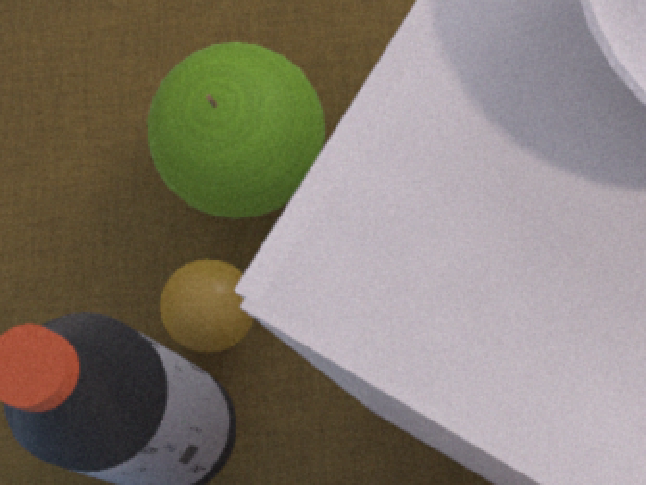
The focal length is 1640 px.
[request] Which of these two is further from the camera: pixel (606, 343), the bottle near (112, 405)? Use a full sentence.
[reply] Of pixel (606, 343) and the bottle near (112, 405), the more remote from the camera is the bottle near (112, 405).
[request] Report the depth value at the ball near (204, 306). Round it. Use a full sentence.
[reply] From the viewpoint of this photo, the ball near (204, 306) is 74 cm away.
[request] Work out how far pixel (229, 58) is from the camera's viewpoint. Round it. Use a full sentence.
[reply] Pixel (229, 58) lies at roughly 74 cm from the camera.
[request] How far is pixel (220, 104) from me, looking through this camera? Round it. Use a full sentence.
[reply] Pixel (220, 104) lies at roughly 73 cm from the camera.
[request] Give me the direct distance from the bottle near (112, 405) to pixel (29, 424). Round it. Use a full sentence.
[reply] Going straight from the bottle near (112, 405) to pixel (29, 424) covers 3 cm.
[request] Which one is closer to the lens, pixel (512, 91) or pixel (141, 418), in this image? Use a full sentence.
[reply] Depth-wise, of pixel (512, 91) and pixel (141, 418), the nearer is pixel (512, 91).
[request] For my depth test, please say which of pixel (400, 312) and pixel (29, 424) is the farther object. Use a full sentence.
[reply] Between pixel (400, 312) and pixel (29, 424), the object deeper in the scene is pixel (29, 424).
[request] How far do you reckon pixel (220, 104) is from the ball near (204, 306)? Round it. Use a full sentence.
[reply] In the real scene, pixel (220, 104) and the ball near (204, 306) are separated by 9 cm, point to point.
